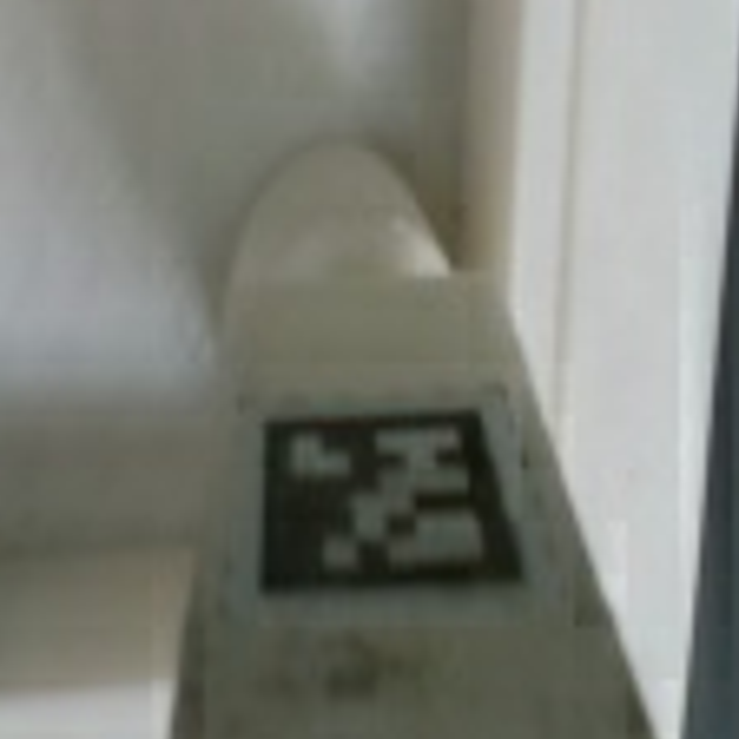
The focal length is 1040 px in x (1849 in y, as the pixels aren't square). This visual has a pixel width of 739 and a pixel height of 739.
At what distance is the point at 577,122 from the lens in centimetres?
13.0

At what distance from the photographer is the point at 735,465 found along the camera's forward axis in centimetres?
17.7

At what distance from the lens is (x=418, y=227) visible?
0.137 metres

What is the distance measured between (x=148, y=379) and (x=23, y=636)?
27 mm

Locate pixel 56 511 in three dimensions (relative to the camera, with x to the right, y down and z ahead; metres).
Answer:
(-0.047, 0.012, 0.154)

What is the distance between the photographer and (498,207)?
0.453 feet

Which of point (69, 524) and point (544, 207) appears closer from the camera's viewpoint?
point (544, 207)

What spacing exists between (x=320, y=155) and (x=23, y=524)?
2.13 inches

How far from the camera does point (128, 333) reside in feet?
0.498

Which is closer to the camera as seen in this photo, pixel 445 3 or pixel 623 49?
pixel 623 49

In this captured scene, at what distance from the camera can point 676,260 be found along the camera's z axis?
0.135 meters

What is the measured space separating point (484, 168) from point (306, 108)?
0.087 feet

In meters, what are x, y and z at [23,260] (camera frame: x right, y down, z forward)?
(-0.050, -0.009, 0.147)

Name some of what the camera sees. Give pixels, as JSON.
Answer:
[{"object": "leg", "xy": [399, 616]}]

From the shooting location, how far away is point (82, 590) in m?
0.149

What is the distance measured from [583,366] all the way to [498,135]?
0.067ft

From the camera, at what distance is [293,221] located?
0.457 feet
